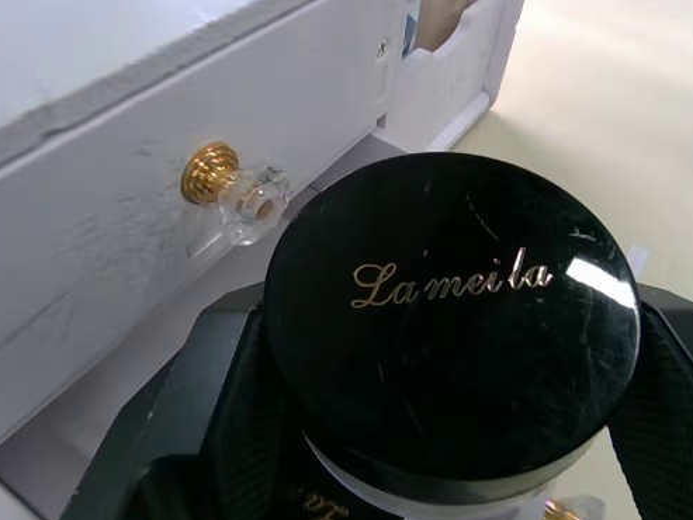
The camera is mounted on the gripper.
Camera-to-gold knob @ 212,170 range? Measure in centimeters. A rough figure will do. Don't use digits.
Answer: eleven centimetres
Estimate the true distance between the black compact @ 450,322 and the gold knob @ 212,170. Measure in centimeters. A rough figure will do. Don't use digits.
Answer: six centimetres
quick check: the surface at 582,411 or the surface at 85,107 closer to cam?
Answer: the surface at 582,411
